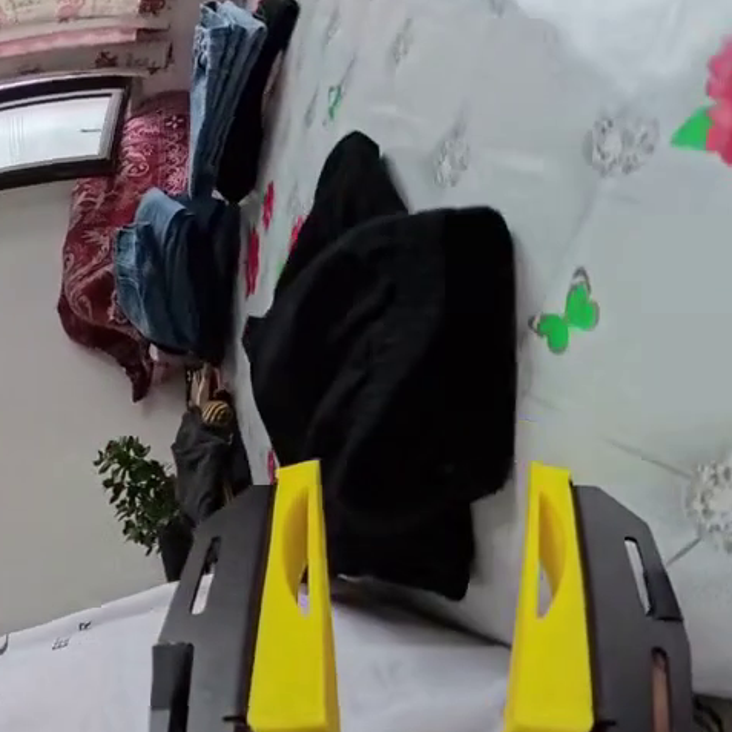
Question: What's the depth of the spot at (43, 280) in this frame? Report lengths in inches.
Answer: 62.0 inches

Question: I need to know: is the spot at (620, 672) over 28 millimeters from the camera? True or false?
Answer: True

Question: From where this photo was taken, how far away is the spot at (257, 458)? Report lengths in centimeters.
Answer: 75.7 centimeters

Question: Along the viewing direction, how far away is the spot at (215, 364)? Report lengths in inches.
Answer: 44.4 inches

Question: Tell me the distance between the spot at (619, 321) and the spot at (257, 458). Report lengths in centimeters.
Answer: 70.9 centimeters

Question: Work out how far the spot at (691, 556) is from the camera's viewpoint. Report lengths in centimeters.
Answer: 9.7 centimeters

